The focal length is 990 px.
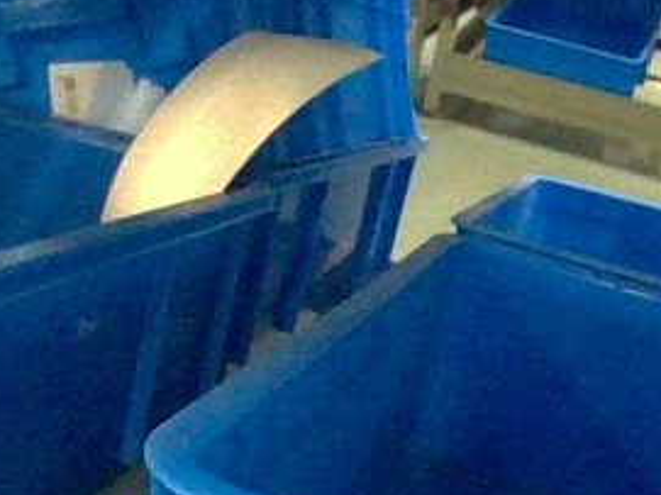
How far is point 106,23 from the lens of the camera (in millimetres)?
767

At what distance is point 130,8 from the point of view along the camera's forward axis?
29.81 inches

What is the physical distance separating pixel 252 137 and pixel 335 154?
215 millimetres

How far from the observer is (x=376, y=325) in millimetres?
480

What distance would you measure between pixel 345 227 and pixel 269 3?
0.859ft

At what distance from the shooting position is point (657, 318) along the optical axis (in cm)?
63.1

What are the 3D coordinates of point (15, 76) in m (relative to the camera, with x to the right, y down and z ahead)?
(-0.247, -0.132, 0.799)

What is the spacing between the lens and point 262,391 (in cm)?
33.8

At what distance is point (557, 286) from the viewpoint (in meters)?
0.652

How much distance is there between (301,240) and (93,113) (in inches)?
7.49

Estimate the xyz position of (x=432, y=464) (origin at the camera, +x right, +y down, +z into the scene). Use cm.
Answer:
(7.1, 15.3, 67.6)

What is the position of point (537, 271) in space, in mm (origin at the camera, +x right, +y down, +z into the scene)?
(138, 17, 655)

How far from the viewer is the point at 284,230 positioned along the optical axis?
0.780m

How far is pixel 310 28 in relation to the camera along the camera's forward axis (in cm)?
82.3

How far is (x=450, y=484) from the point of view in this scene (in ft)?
2.155
